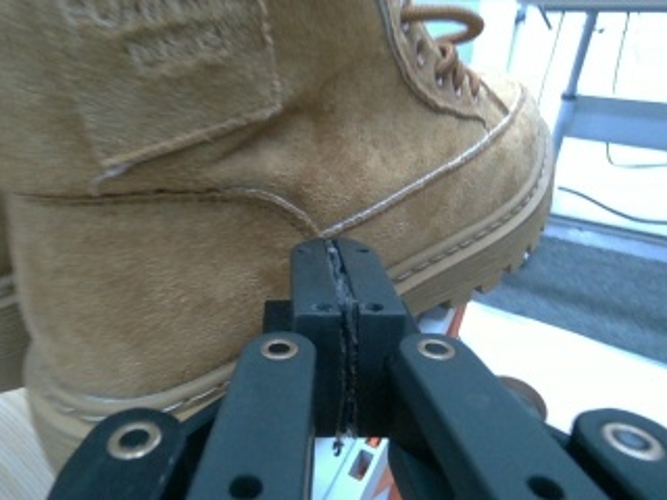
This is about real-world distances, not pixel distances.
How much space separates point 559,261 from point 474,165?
1.401 m

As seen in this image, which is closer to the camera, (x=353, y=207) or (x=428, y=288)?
(x=353, y=207)

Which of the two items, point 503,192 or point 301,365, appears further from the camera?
point 503,192

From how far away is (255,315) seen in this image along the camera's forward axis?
11.9 centimetres

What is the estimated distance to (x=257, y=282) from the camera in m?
0.118

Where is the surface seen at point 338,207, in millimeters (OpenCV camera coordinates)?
(1, -13, 135)

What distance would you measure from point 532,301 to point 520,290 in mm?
45

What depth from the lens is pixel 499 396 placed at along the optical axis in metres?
0.063

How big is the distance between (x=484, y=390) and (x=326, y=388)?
0.028 metres

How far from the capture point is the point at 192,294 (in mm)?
116

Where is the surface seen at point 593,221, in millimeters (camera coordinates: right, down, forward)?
(848, -93, 1573)

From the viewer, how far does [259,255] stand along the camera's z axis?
12.3 centimetres

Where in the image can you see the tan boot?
(194,209)

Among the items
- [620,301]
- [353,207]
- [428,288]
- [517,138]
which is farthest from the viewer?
[620,301]

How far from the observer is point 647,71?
2.478 m

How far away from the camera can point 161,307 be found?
11.3cm

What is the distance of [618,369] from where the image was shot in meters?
0.377

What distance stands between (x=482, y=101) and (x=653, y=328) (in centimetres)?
129.8
